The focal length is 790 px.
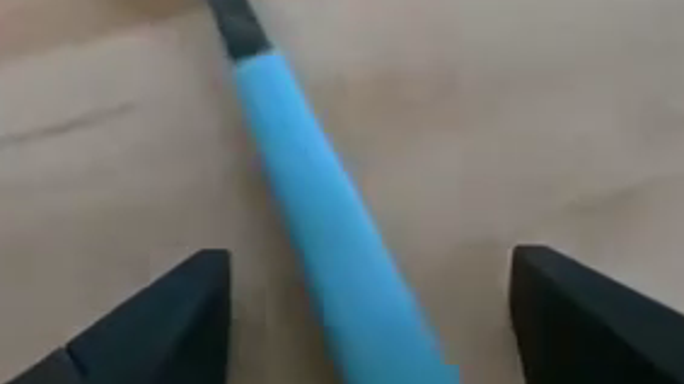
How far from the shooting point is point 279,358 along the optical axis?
0.107 m

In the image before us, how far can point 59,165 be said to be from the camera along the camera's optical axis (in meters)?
0.108

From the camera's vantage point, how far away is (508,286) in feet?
0.363

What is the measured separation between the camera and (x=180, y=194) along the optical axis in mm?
109

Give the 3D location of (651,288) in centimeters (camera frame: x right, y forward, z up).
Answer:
(4.3, 11.3, -1.3)

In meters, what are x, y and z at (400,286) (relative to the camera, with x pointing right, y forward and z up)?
(0.007, 0.104, -0.012)

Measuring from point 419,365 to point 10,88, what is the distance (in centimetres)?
6.8

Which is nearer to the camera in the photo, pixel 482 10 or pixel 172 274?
pixel 172 274

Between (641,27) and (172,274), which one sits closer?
(172,274)

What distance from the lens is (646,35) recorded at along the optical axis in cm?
11.7

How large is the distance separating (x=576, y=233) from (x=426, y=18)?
0.124 feet

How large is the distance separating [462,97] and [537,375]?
40mm

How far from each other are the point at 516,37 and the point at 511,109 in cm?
1.1

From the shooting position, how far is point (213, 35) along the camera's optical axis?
4.40 inches

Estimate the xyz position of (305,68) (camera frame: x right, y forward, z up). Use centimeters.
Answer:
(-0.5, 11.2, 1.8)

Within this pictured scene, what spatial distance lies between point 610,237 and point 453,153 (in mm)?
25

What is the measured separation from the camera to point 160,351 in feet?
0.238

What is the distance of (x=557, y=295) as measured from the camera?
0.302 ft

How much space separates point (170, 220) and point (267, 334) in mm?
20

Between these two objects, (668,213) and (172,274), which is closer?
(172,274)

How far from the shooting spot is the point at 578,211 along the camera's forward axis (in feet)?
0.371
